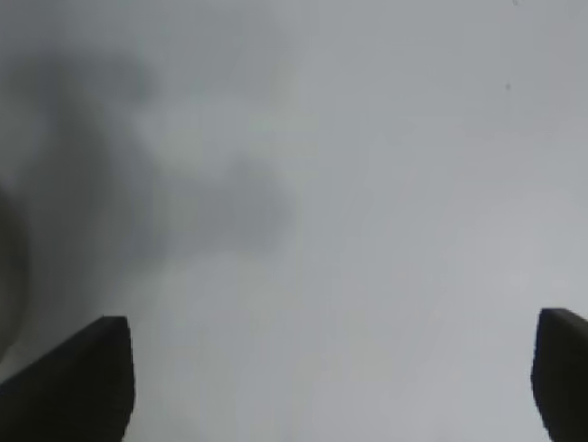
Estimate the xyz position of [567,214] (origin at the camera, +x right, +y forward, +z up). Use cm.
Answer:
(18.2, 37.7, 0.4)

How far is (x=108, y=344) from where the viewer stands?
0.112 metres

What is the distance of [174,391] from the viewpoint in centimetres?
40.5

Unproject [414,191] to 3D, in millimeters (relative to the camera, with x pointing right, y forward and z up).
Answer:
(82, 388, 20)

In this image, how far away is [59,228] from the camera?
0.413 metres

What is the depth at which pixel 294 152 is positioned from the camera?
0.396 meters

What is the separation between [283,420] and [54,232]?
0.206m

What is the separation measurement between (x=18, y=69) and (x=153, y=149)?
0.110 m

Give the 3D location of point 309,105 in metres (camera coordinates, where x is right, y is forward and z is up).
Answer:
(0.010, 0.393, 0.080)

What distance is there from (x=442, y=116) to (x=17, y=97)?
296 mm

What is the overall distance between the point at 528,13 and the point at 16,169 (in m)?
0.367

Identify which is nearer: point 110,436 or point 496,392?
point 110,436

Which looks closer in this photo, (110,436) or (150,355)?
(110,436)

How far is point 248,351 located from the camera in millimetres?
401

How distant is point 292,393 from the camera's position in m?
0.397

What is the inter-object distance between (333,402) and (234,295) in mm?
99

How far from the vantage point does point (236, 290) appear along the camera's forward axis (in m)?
0.402

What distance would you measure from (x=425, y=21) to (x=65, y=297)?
31.1 centimetres

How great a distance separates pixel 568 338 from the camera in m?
0.104

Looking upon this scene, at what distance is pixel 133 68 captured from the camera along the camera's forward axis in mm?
405
